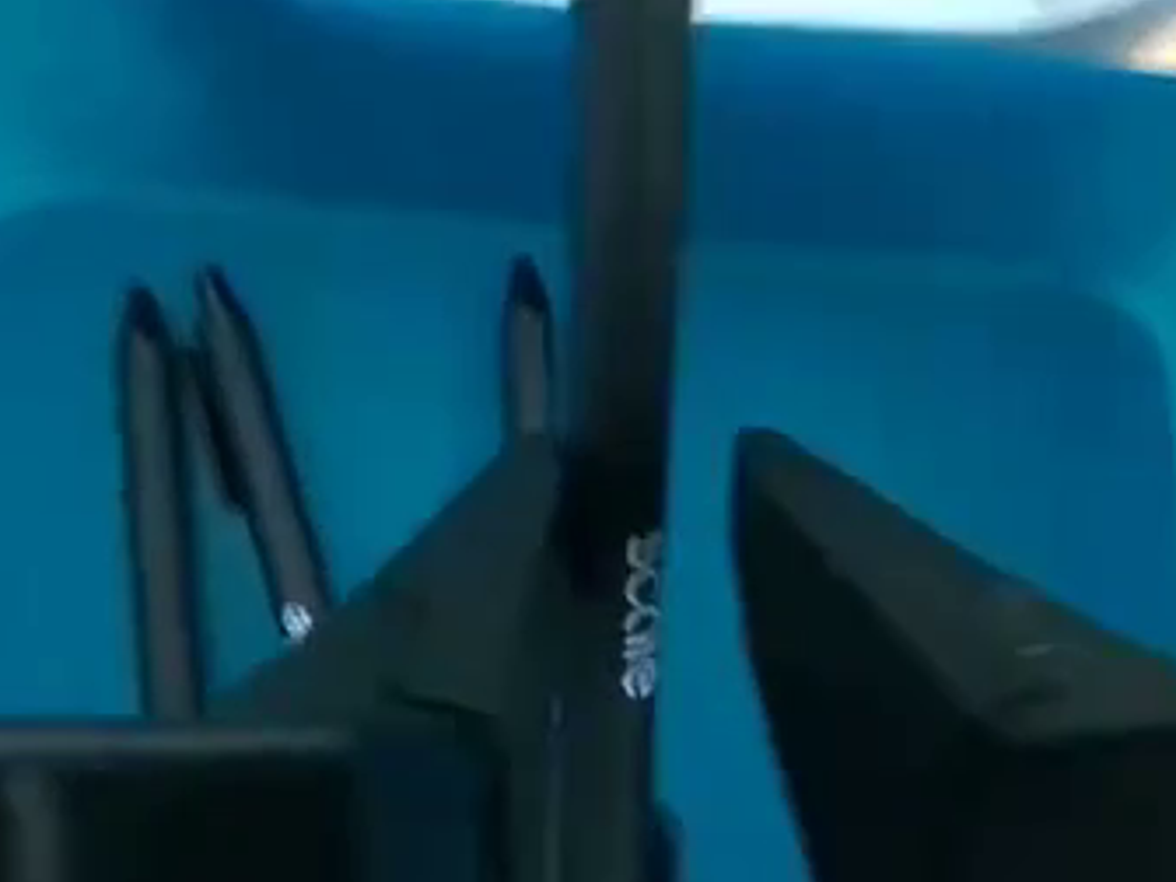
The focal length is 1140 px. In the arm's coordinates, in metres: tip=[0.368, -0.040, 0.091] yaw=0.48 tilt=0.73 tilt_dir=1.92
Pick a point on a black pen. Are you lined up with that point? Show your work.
Black pen: pixel (628, 141)
Going straight down, the gripper lands at: (656, 487)
Error right in the picture ~ -0.007 m
Error up in the picture ~ 0.019 m
Picture right, in the arm's axes = (cos(yaw), sin(yaw)) = (cos(0.48), sin(0.48)) = (0.887, 0.462)
Picture up, in the arm's axes = (-sin(yaw), cos(yaw)) = (-0.462, 0.887)
Move = error right * picture right + error up * picture up = -0.007 * (0.887, 0.462) + 0.019 * (-0.462, 0.887) = (-0.015, 0.014) m
New position = tip + move = (0.368, -0.040) + (-0.015, 0.014) = (0.353, -0.026) m
Distance to move = sqrt((-0.015)**2 + 0.014**2) = 0.021 m
Lined up (within 0.02 m)? 0.021 >= 0.02, so no
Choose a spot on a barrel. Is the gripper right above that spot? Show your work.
Barrel: pixel (628, 649)
Going straight down, the gripper lands at: (656, 487)
Error right in the picture ~ -0.005 m
Error up in the picture ~ -0.016 m
Picture right, in the arm's axes = (cos(yaw), sin(yaw)) = (cos(0.48), sin(0.48)) = (0.887, 0.462)
Picture up, in the arm's axes = (-sin(yaw), cos(yaw)) = (-0.462, 0.887)
Move = error right * picture right + error up * picture up = -0.005 * (0.887, 0.462) + (-0.016) * (-0.462, 0.887) = (0.003, -0.017) m
New position = tip + move = (0.368, -0.040) + (0.003, -0.017) = (0.371, -0.057) m
Distance to move = sqrt(0.003**2 + (-0.017)**2) = 0.017 m
Lined up (within 0.02 m)? 0.017 < 0.02, so yes
